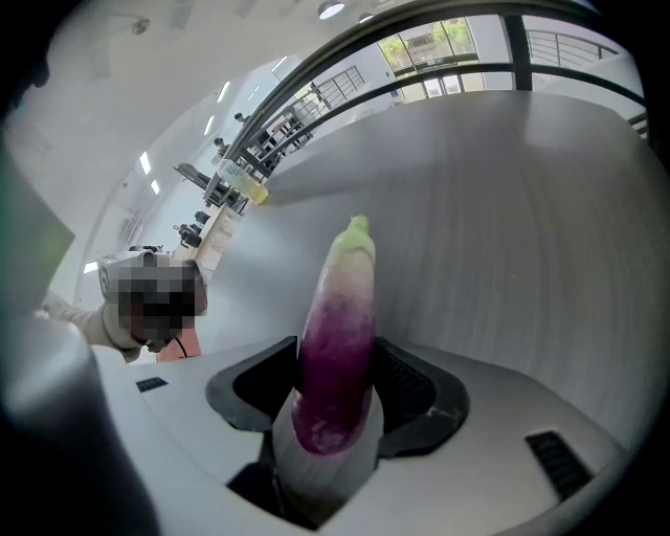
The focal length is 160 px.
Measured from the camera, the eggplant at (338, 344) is 78mm away.
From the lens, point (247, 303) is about 276mm away.
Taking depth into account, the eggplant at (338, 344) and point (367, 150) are 339mm apart.
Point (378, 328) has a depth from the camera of 131mm.
